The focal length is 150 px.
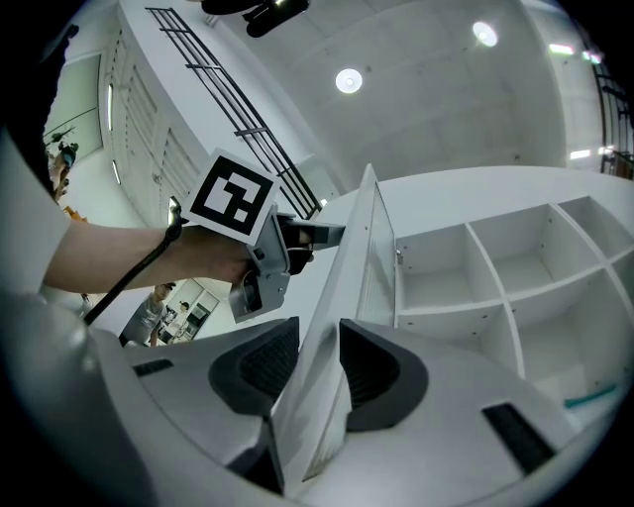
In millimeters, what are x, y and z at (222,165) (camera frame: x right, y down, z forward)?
(-76, -64, 96)

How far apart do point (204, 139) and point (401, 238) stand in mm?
1826

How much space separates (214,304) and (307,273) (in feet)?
19.958

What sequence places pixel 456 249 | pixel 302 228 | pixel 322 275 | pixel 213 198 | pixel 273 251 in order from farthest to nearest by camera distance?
pixel 322 275
pixel 456 249
pixel 302 228
pixel 273 251
pixel 213 198

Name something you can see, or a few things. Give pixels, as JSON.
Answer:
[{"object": "door panel", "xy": [351, 266]}]

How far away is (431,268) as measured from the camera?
0.577 m

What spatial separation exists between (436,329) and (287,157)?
2704mm

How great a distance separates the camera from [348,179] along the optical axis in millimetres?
3875

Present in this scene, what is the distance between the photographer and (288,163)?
227.2cm

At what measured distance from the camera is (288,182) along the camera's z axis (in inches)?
90.59

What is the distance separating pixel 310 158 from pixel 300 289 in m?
3.405

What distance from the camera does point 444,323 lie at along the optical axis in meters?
0.306

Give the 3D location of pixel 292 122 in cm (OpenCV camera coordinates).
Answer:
(-63.0, -295.2, 286.0)

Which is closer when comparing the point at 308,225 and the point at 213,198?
the point at 213,198

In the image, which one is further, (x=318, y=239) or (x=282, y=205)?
(x=282, y=205)

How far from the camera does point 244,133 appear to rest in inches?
61.17

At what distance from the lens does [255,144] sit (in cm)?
179.4

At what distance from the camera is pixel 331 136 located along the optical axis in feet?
11.251
